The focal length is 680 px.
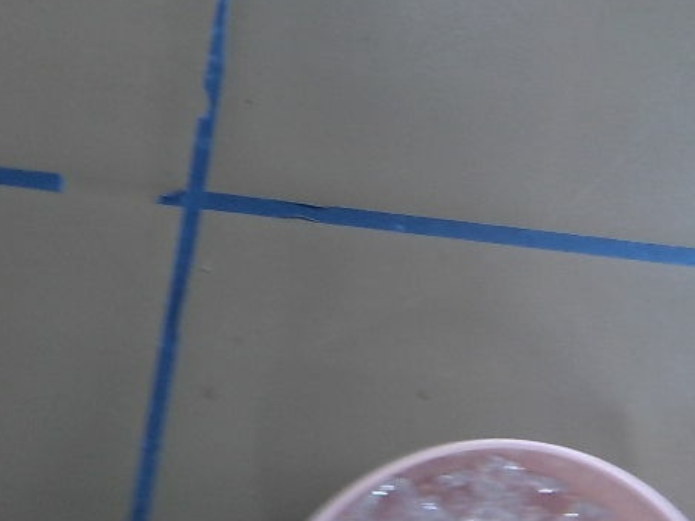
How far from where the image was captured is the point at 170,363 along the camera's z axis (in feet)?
1.231

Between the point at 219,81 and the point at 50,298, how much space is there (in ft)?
0.494

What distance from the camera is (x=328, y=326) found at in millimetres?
375

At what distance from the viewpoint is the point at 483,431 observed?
0.373m

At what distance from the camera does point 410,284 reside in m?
0.376

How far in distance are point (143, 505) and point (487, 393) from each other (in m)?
0.193

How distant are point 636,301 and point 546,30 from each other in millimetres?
161

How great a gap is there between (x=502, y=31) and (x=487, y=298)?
5.96 inches

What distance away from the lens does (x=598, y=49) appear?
380 mm

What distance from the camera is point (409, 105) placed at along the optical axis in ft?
1.247

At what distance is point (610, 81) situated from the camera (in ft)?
1.243

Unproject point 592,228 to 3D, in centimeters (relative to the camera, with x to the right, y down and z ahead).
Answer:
(13.7, -1.8, 37.6)

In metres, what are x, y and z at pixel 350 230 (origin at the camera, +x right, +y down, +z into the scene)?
(0.002, -0.016, 0.378)

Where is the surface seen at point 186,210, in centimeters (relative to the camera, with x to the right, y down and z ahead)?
(-8.9, -2.8, 37.9)

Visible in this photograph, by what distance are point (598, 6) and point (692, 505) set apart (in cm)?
28.2

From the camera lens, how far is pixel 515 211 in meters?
0.377

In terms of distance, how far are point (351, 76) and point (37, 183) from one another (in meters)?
0.184

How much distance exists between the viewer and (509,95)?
0.379 metres
